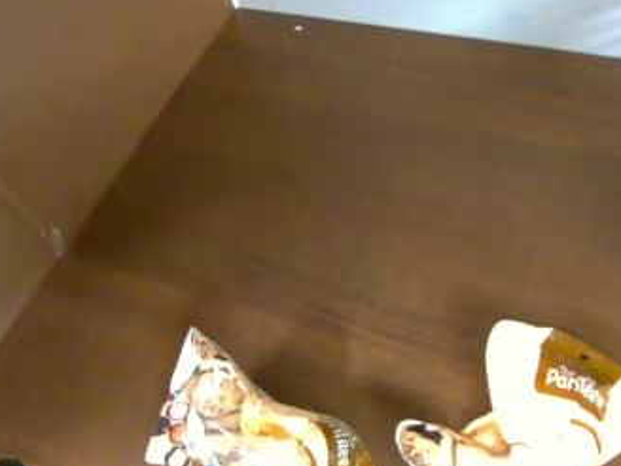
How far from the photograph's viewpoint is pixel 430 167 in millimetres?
660

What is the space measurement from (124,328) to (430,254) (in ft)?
1.029

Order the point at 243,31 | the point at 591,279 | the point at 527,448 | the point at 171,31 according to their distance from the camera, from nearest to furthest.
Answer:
the point at 527,448, the point at 591,279, the point at 171,31, the point at 243,31

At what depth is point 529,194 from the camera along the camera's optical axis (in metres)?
0.610

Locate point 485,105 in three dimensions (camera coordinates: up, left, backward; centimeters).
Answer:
(14.6, -20.0, -69.3)

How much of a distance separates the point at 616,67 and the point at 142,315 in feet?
1.922

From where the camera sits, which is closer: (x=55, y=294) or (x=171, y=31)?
(x=55, y=294)

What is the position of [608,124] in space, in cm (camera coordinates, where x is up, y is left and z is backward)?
(11.9, -32.2, -63.4)

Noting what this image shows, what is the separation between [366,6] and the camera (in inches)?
31.59

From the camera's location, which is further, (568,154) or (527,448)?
(568,154)

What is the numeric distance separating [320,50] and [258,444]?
52.0 centimetres

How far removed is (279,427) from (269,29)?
57.4cm

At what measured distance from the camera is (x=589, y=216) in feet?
1.894

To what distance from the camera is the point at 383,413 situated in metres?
0.519

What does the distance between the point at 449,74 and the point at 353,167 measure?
0.569 feet

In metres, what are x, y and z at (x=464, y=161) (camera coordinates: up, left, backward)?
(0.077, -0.167, -0.654)

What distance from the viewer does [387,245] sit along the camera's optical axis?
0.618 meters

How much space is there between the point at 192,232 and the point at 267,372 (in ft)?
0.641

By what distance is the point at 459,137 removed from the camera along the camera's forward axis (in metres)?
0.675

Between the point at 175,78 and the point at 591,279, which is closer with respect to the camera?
the point at 591,279

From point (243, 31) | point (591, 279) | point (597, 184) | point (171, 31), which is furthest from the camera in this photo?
point (243, 31)

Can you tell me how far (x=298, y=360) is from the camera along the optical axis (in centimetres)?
56.9

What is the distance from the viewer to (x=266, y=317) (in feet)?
1.983
